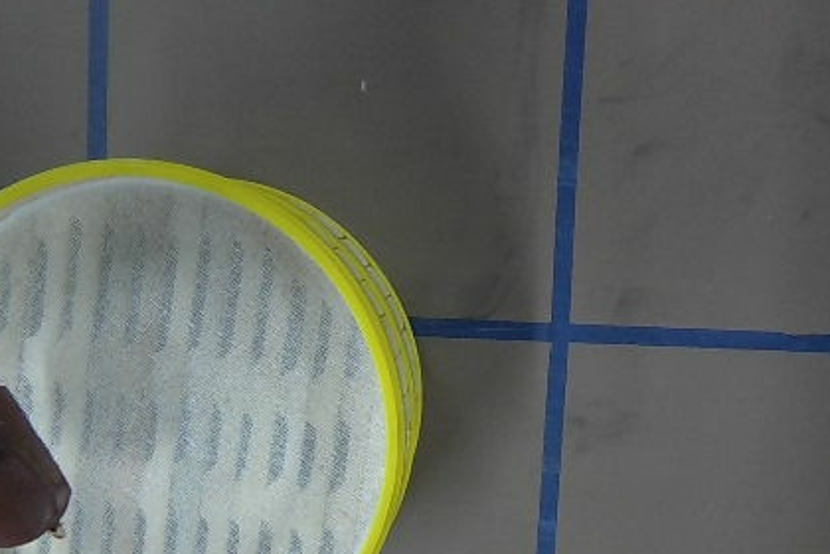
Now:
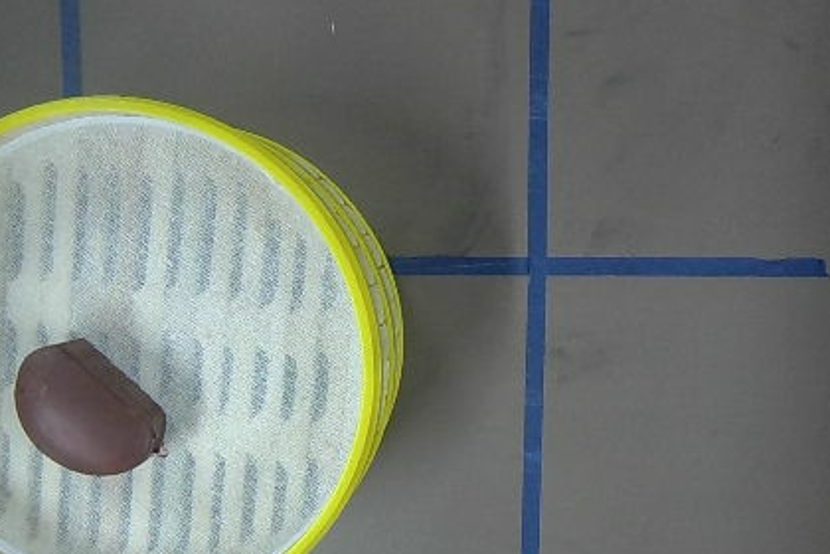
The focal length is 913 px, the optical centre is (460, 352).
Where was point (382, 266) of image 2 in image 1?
[404, 329]
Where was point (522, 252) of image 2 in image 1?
[545, 317]
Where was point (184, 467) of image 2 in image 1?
[197, 533]
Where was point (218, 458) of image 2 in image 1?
[232, 524]
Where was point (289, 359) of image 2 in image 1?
[309, 426]
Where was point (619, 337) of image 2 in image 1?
[640, 407]
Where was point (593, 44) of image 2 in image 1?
[625, 113]
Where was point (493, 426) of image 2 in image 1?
[508, 492]
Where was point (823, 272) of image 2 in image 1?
out of view
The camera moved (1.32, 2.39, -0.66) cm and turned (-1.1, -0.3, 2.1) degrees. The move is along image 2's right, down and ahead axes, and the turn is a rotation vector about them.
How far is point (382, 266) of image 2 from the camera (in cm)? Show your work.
Match in image 1: (404, 329)
Lens distortion: small
Without the rotation = (404, 329) rotated by (1.1, 0.3, -2.1) degrees = (408, 313)
Shift in y = 313 − 266 = 47 px
Pixels from centre = 313 − 352 = -39 px
Depth = (focal length × move down − pixels from centre × move ahead) / shift = (913 × 2.39 − (-39) × (-0.66)) / 47 = (2182.07 − 25.74) / 47 = 2156.33 / 47 = 45.9 cm
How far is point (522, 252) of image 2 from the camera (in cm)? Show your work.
Match in image 1: (545, 317)
Lens distortion: small
Without the rotation = (545, 317) rotated by (1.1, 0.3, -2.1) degrees = (548, 296)
Shift in y = 296 − 252 = 44 px
Pixels from centre = 296 − 352 = -56 px
Depth = (focal length × move down − pixels from centre × move ahead) / shift = (913 × 2.39 − (-56) × (-0.66)) / 44 = (2182.07 − 36.96) / 44 = 2145.11 / 44 = 48.8 cm
